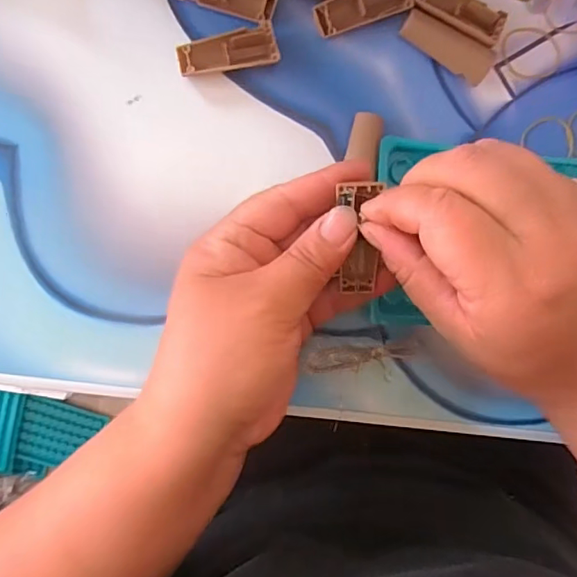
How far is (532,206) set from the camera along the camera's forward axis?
0.17 m

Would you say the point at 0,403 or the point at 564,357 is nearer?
the point at 564,357

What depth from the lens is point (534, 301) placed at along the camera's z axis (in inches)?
6.65

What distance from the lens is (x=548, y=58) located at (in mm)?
274

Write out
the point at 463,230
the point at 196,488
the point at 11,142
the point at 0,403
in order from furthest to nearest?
the point at 0,403 > the point at 11,142 > the point at 196,488 > the point at 463,230

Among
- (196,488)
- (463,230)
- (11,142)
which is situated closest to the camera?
(463,230)

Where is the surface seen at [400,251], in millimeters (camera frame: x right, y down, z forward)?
(45, -15, 205)

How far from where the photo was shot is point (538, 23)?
0.896 ft

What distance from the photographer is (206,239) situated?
0.701 ft

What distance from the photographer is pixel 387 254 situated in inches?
8.25

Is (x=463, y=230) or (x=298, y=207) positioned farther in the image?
(x=298, y=207)

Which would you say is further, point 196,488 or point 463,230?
point 196,488

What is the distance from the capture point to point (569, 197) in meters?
0.18

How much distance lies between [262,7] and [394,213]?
0.447 feet

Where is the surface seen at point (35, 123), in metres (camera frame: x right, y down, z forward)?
(-0.126, -0.082, 0.247)

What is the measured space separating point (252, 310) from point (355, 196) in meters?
0.07

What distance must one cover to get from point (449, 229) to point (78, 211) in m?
0.18

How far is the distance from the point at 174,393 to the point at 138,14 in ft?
0.62

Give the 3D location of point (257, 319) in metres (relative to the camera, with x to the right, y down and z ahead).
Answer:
(-0.012, 0.012, 0.194)

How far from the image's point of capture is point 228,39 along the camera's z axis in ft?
0.82

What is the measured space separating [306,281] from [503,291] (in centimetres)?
7.3

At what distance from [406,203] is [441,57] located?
122 mm

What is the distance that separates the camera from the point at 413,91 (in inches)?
10.50
